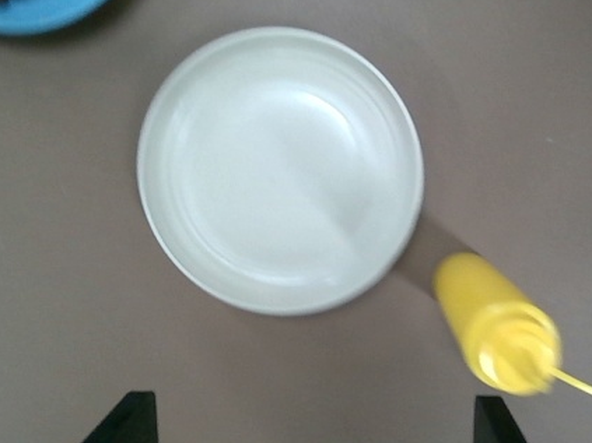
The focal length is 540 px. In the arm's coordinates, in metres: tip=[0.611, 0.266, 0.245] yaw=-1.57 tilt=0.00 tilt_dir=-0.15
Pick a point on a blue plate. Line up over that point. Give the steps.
Blue plate: at (59, 2)
Spot straight below the gripper: (338, 254)
Gap right in the image ≈ -0.193 m
Gap up in the image ≈ 0.183 m
Image right, in the arm's axes = (cos(yaw), sin(yaw)) = (cos(-1.57), sin(-1.57)) = (0.001, -1.000)
Image up, in the arm's axes = (-sin(yaw), cos(yaw)) = (1.000, 0.001)
Move = gap right * image right + gap up * image up = -0.193 * (0.001, -1.000) + 0.183 * (1.000, 0.001) = (0.183, 0.193) m
New position = tip + move = (0.611, 0.266) + (0.183, 0.193) = (0.794, 0.459) m
Length of the move = sqrt(0.183^2 + 0.193^2) = 0.266 m
Lined up to begin with (within 0.02 m)? 0.266 >= 0.02, so no
